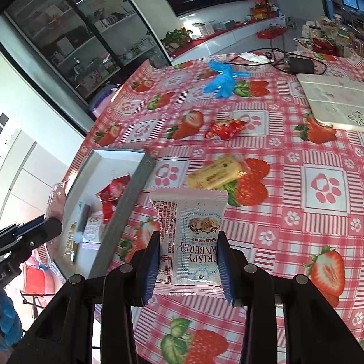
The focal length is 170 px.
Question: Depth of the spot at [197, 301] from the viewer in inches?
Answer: about 6.8 inches

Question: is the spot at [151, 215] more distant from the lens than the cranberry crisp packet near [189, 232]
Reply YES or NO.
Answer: YES

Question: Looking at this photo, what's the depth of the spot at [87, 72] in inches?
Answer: about 45.3 inches

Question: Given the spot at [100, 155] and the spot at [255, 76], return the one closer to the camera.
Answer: the spot at [255, 76]

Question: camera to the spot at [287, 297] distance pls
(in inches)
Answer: about 2.2 inches

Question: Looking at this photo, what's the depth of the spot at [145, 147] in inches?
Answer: about 14.0 inches

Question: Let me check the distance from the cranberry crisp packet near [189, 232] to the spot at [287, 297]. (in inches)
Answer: about 2.7 inches

